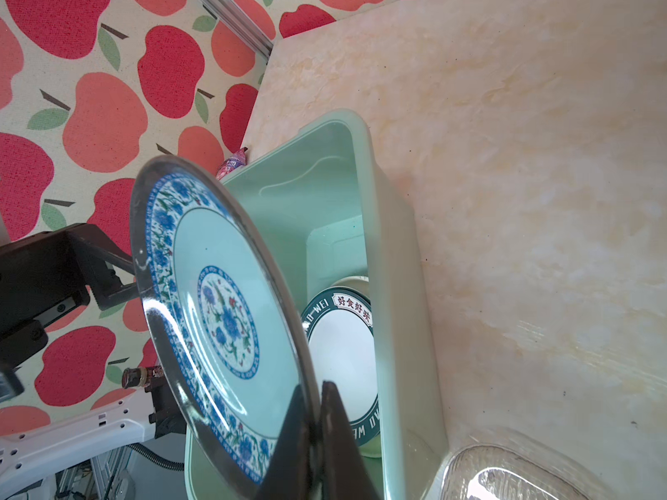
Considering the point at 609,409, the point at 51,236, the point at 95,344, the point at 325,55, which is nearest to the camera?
the point at 51,236

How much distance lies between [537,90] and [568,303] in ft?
0.78

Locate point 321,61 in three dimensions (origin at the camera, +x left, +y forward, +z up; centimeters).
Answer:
(2.9, 60.1, 38.6)

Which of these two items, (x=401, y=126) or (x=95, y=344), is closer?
(x=401, y=126)

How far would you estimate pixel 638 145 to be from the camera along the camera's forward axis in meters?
0.30

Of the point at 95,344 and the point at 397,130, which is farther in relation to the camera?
the point at 95,344

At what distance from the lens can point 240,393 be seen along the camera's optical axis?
0.488 feet

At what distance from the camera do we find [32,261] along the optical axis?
166 millimetres

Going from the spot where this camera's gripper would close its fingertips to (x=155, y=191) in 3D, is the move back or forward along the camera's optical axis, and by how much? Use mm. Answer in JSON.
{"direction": "forward", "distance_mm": 33}

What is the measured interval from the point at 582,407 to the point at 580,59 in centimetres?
35.0

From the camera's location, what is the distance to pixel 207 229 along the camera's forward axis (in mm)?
124

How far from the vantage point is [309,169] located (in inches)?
13.67

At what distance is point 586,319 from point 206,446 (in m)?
0.35

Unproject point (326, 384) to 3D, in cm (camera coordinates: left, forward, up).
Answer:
(0.3, 9.6, -4.2)

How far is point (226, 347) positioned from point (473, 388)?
0.30 m

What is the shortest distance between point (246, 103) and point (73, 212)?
505 mm

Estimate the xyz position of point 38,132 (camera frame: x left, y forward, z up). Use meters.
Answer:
(0.552, 0.473, 0.205)

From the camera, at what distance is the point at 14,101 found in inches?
17.39

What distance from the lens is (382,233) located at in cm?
22.7

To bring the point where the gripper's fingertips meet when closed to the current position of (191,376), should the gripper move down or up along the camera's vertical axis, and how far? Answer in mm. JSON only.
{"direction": "down", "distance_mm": 26}

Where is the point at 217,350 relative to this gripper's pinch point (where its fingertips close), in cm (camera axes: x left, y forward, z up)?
(5.8, 5.8, -0.5)

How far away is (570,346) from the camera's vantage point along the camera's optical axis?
0.30 meters

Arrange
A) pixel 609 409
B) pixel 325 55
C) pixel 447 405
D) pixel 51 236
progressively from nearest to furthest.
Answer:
pixel 51 236 → pixel 609 409 → pixel 447 405 → pixel 325 55

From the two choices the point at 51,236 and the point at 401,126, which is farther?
the point at 401,126

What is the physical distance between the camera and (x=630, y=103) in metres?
0.31

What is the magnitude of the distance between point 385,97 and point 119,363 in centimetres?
86.2

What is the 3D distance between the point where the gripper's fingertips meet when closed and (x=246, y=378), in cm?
6.3
